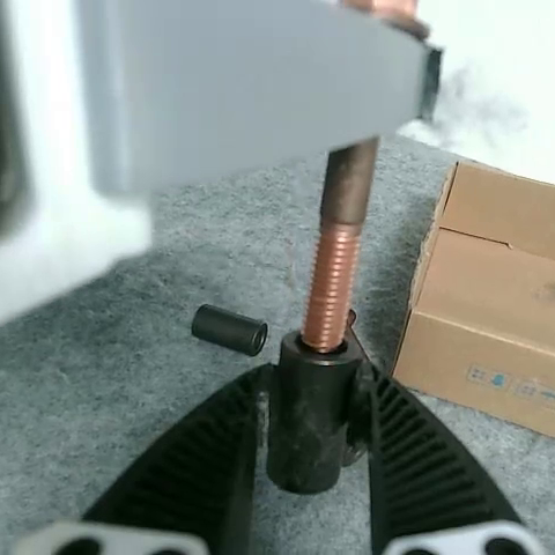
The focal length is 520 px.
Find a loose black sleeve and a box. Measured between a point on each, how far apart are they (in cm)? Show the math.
Loose black sleeve: pixel (230, 328), depth ≈ 25.4 cm
Box: pixel (501, 348), depth ≈ 22.0 cm
Difference across the image ≈ 12.1 cm
Depth difference = 25.4 - 22.0 = 3.4 cm
Total distance = sqrt(difference across the image^2 + depth difference^2) = sqrt(12.1^2 + 3.4^2) = 12.6 cm
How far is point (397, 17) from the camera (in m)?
0.10
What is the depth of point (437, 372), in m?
0.24
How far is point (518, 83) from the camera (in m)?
0.41
